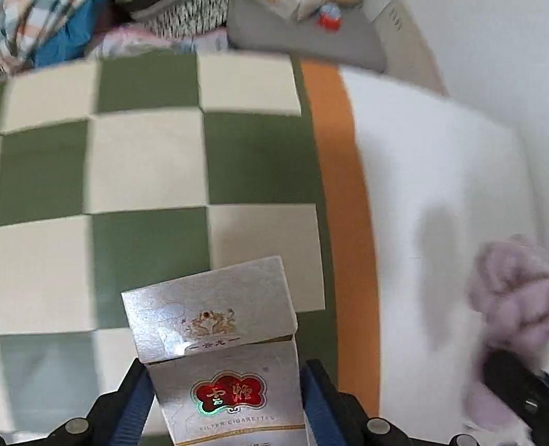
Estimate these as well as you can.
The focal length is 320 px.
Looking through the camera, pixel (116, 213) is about 7 inches away.
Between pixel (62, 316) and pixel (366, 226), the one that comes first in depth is pixel (62, 316).
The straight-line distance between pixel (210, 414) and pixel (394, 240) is 8 inches.
